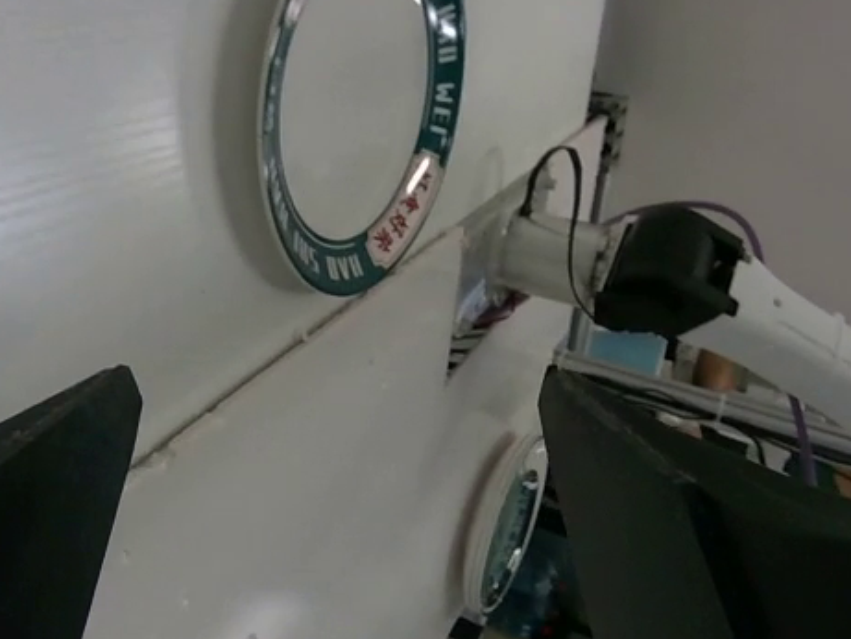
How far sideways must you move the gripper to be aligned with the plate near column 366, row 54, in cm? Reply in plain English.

Something like 0.8 centimeters to the right.

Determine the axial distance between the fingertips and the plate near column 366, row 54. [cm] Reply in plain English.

It's 20.8 centimeters.

